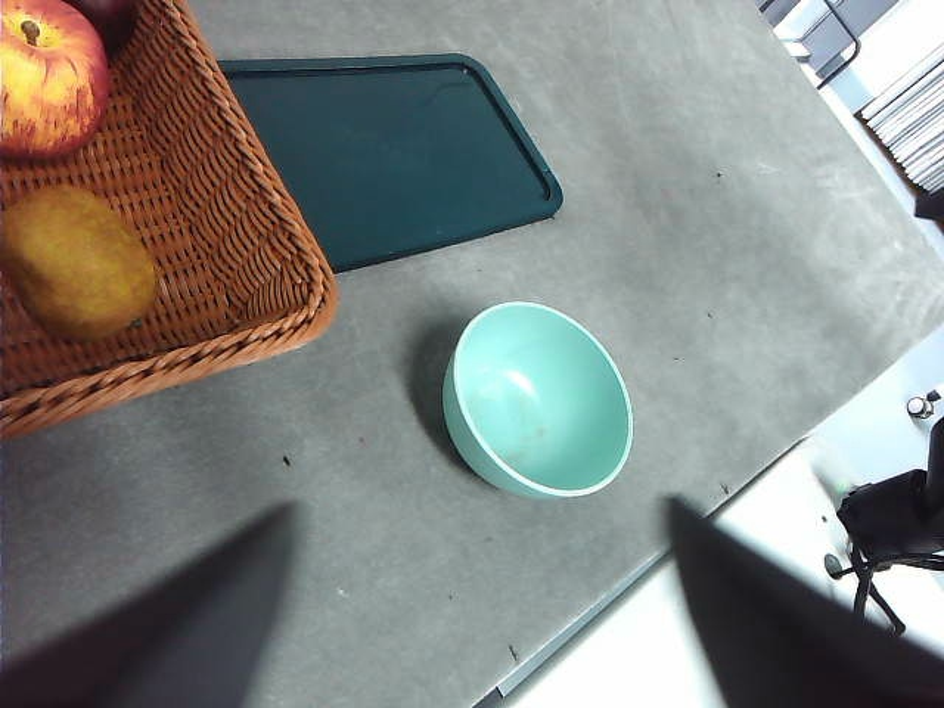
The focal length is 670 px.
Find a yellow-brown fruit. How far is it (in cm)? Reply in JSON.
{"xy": [74, 267], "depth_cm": 28.5}
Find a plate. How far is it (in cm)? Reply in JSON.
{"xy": [390, 148], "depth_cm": 48.0}
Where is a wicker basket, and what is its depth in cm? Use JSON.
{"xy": [220, 235], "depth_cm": 36.0}
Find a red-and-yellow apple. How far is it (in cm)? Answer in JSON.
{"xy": [50, 74], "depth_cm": 29.9}
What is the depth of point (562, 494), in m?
0.36
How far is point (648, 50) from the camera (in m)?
0.75
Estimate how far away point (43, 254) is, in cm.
28.2
